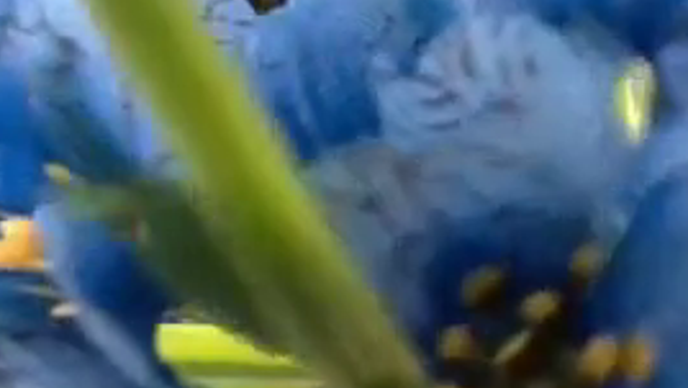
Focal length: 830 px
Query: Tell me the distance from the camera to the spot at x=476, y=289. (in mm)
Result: Approximately 74 millimeters.
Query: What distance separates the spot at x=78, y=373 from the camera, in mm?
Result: Approximately 73 millimeters.
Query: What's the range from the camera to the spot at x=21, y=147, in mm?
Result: Approximately 80 millimeters.
